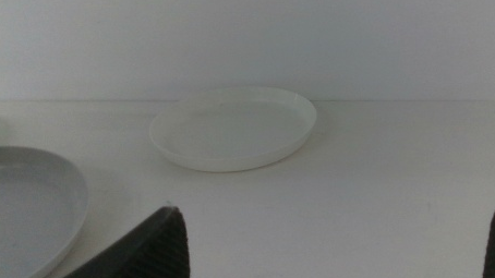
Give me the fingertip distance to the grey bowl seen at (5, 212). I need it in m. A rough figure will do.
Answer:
0.42 metres.
